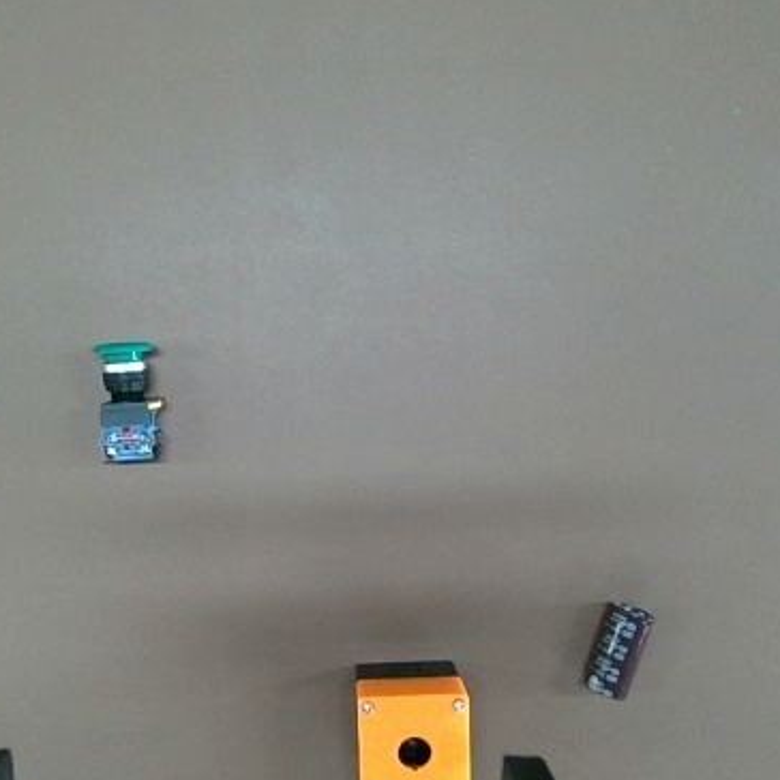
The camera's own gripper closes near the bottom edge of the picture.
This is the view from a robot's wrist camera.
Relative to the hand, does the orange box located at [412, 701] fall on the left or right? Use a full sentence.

Relative to the gripper, the orange box located at [412, 701] is on the right.

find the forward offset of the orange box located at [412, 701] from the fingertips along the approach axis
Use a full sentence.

The remaining forward travel before the fingers are even with the orange box located at [412, 701] is 14.2 in.

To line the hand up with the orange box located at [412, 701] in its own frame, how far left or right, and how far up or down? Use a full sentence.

It's 2.9 in right and 5.1 in down in the gripper's frame.

